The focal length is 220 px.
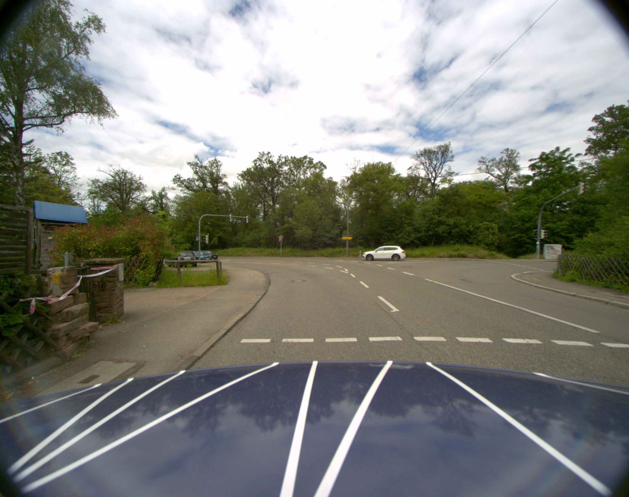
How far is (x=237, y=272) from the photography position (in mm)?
15170

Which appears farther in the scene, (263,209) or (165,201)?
(263,209)

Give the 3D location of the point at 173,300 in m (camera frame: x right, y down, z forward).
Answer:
(-4.26, 1.49, 6.61)

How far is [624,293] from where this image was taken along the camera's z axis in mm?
7217

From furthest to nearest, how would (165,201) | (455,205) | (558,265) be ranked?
(165,201) > (455,205) > (558,265)

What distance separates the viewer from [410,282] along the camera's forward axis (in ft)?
33.5

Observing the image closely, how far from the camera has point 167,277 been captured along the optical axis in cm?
1039

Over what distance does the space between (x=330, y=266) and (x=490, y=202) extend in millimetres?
24098

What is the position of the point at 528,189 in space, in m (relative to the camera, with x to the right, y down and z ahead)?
(27.25, -7.88, 28.30)

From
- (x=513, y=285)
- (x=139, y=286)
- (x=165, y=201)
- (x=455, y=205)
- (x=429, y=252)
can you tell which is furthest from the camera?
(x=165, y=201)

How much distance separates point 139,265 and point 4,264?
236 inches

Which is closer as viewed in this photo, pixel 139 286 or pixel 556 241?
pixel 139 286

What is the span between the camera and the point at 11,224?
237 centimetres

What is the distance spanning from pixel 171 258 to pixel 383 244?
2856 cm

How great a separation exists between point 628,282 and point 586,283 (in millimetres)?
1136

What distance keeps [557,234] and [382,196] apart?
21.4 meters

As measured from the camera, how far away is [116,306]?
4516mm

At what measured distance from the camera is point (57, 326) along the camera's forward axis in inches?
110

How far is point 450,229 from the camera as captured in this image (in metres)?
29.9

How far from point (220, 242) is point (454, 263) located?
159 feet

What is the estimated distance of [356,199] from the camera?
32.7 m

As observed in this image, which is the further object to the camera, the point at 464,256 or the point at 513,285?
the point at 464,256

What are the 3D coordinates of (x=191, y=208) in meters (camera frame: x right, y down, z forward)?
(-26.95, -9.15, 47.90)
